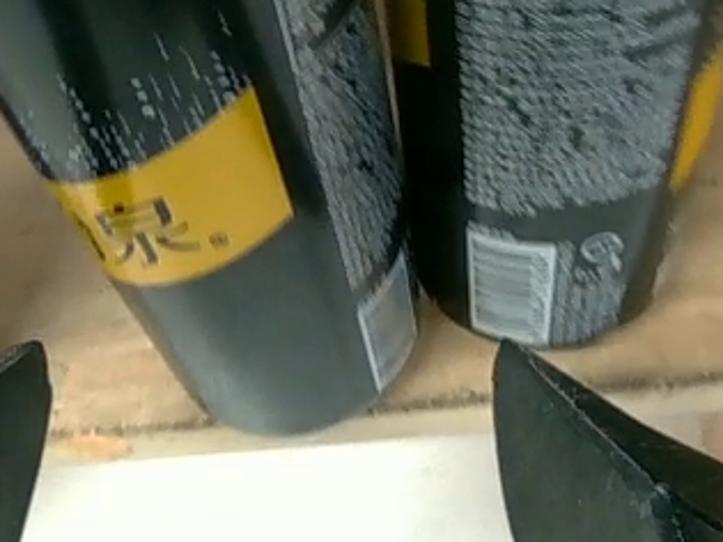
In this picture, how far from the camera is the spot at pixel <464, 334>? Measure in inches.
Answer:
Around 7.9 inches
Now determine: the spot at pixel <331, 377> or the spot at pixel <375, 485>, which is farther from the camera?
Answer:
The spot at pixel <375, 485>
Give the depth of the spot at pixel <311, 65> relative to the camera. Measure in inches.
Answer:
Around 4.3 inches
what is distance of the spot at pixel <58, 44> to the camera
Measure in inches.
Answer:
Around 3.7 inches
